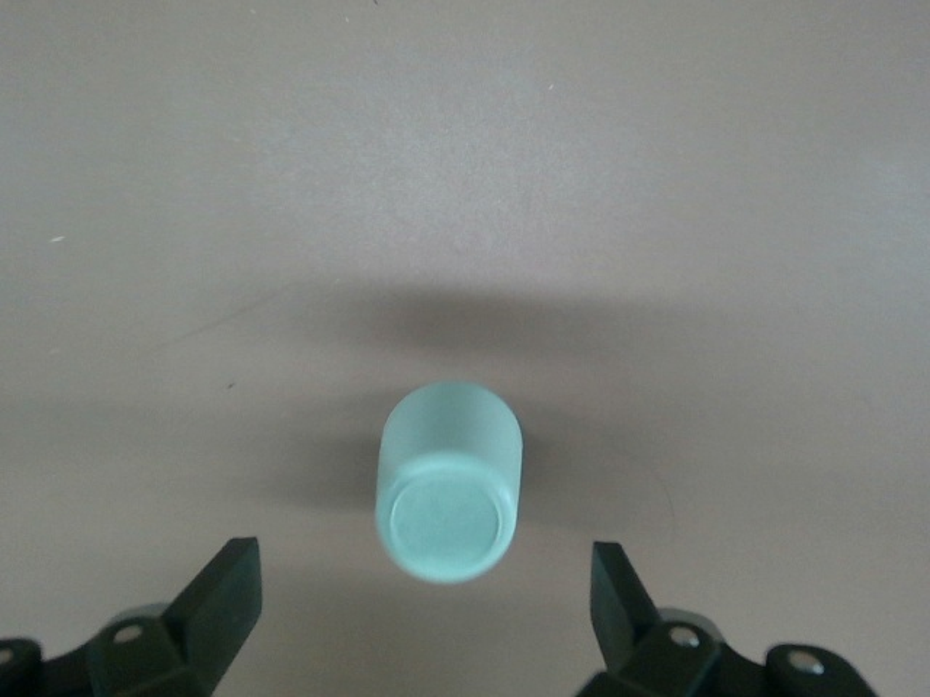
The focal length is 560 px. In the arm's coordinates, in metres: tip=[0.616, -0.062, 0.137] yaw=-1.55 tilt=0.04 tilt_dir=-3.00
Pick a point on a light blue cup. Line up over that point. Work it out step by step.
Light blue cup: at (451, 458)
Going straight down, the gripper lands at: (438, 487)
Error right in the picture ~ 0.005 m
Error up in the picture ~ 0.008 m
Picture right, in the arm's axes = (cos(yaw), sin(yaw)) = (cos(-1.55), sin(-1.55)) = (0.021, -1.000)
Picture up, in the arm's axes = (-sin(yaw), cos(yaw)) = (1.000, 0.021)
Move = error right * picture right + error up * picture up = 0.005 * (0.021, -1.000) + 0.008 * (1.000, 0.021) = (0.008, -0.005) m
New position = tip + move = (0.616, -0.062) + (0.008, -0.005) = (0.624, -0.067) m
Distance to move = sqrt(0.008**2 + (-0.005)**2) = 0.009 m
Lined up before moving (within 0.02 m)? 0.009 < 0.02, so yes
